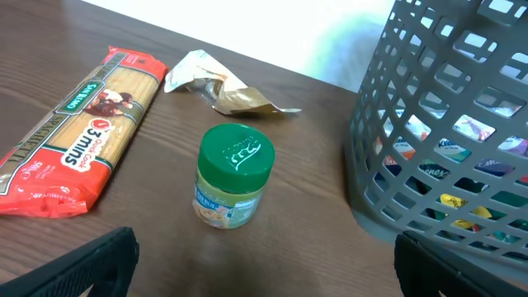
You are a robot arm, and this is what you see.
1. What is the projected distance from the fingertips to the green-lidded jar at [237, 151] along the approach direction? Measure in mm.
About 133 mm
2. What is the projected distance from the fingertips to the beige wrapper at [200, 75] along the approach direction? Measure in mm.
About 344 mm
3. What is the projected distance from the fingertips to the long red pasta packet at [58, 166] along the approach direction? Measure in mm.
About 131 mm
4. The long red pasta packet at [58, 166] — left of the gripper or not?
Yes
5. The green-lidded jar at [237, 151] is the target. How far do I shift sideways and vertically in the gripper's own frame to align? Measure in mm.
Left by 24 mm, down by 30 mm
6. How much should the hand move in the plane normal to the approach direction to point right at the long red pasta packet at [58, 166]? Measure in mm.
Left by 182 mm, down by 44 mm
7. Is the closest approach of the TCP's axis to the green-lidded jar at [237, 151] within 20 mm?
No
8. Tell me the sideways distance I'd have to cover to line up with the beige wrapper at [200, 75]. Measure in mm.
Left by 99 mm
